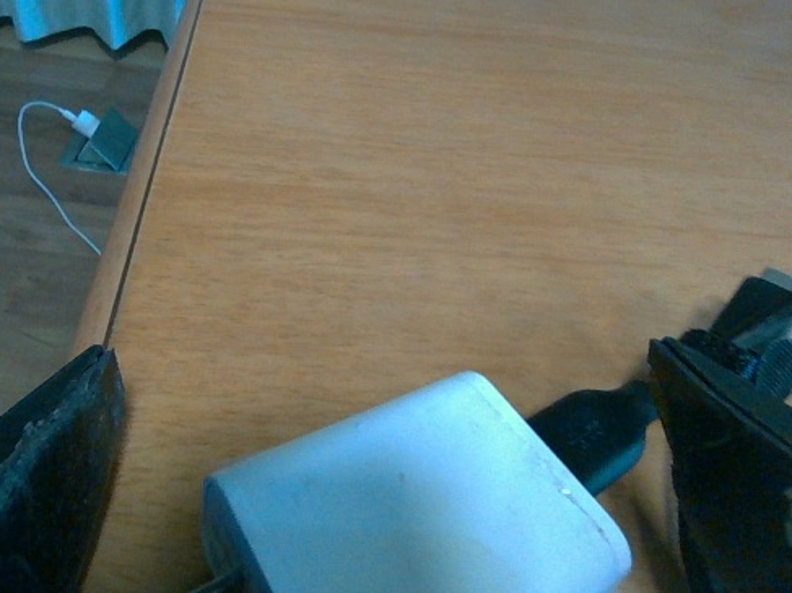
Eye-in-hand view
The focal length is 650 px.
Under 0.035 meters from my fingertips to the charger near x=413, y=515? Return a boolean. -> true
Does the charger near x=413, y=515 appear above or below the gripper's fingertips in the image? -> below
